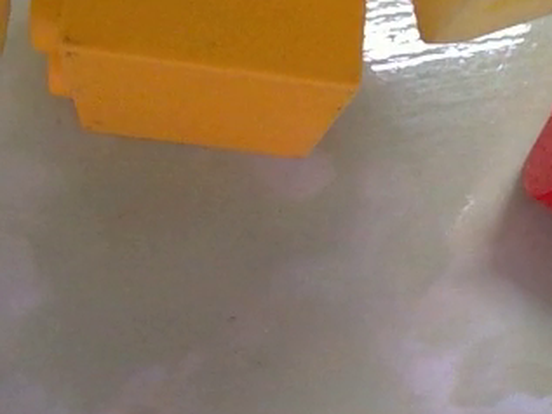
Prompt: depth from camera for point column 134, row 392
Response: approximately 10.5cm

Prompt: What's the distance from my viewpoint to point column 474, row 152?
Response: approximately 12.6cm

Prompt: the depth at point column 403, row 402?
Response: approximately 11.3cm

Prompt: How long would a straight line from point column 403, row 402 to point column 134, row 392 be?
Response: approximately 4.5cm

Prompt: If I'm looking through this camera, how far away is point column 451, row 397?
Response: approximately 11.5cm

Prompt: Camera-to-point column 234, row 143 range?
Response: approximately 11.0cm

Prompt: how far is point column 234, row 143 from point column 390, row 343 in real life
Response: approximately 4.3cm

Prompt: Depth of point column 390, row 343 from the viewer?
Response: approximately 11.5cm

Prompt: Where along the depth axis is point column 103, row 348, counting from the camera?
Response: approximately 10.6cm

